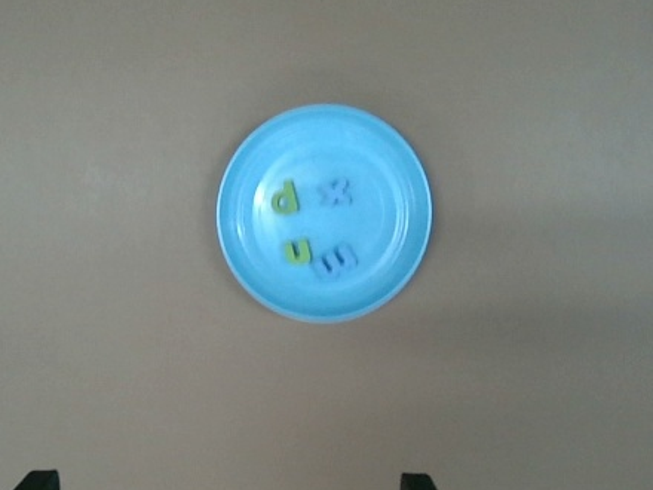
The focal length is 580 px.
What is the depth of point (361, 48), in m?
0.538
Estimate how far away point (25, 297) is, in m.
0.596
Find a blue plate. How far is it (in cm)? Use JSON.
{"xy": [325, 204], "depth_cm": 55.5}
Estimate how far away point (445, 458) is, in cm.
59.1
